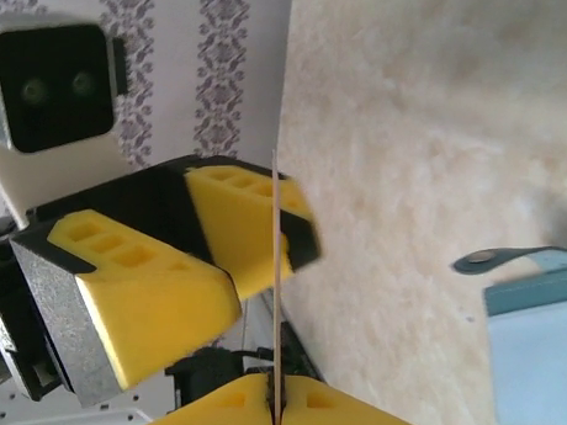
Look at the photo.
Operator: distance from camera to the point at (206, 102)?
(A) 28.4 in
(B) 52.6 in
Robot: A
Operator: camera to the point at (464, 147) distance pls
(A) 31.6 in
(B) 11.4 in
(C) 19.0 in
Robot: B
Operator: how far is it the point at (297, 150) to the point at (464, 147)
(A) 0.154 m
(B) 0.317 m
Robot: B
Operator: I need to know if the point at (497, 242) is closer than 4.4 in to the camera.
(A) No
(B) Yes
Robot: A
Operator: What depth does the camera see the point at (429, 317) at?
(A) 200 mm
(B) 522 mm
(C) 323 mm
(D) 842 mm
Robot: C
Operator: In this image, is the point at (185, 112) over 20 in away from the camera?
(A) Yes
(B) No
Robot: A
